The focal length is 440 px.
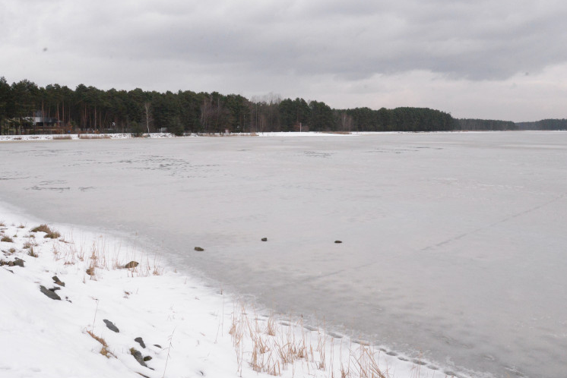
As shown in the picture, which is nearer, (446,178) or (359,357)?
(359,357)

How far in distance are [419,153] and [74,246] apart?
36716 millimetres

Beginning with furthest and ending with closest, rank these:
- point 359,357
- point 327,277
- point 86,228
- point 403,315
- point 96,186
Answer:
1. point 96,186
2. point 86,228
3. point 327,277
4. point 403,315
5. point 359,357

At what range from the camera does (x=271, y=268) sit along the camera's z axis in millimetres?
8201

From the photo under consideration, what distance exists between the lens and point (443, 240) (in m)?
10.4

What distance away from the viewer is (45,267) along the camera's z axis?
23.3 feet

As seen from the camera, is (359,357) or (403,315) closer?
(359,357)

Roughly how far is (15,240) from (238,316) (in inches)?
221

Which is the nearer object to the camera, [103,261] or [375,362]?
[375,362]

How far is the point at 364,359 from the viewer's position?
5.05m

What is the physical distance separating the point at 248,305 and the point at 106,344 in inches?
95.4

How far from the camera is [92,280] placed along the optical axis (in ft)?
22.6

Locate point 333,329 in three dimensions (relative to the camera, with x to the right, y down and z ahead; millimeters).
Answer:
(630, 1811, 5854)

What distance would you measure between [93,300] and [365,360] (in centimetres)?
357

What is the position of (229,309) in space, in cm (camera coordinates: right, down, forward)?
(-79, 171, 633)

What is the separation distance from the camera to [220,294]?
6.89 meters

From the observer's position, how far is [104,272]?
746 cm

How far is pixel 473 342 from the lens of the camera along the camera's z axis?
18.4 ft

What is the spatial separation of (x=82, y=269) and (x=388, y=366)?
16.8 feet

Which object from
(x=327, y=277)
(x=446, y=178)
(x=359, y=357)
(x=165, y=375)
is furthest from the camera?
(x=446, y=178)

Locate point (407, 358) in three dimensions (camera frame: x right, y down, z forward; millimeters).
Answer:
(1395, 1920, 5200)

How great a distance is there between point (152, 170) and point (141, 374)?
21741 mm

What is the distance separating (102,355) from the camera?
4.09m
